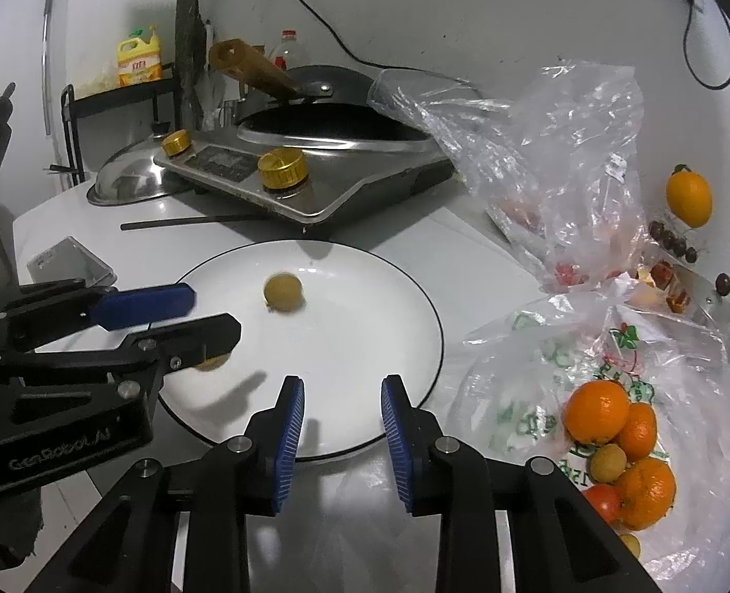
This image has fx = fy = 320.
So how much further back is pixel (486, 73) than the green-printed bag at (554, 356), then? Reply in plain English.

Pixel (486, 73) sits deeper in the scene than the green-printed bag at (554, 356), by 264 mm.

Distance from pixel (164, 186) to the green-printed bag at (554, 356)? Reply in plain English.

distance from the green-printed bag at (554, 356) to pixel (164, 186) is roughly 546 mm

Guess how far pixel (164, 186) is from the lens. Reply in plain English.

The camera is separated from pixel (164, 186) by 410 mm.

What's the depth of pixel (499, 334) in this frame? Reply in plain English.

The camera is separated from pixel (499, 334) by 222 mm.

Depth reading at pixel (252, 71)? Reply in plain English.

The image puts pixel (252, 71) at a depth of 209 mm.

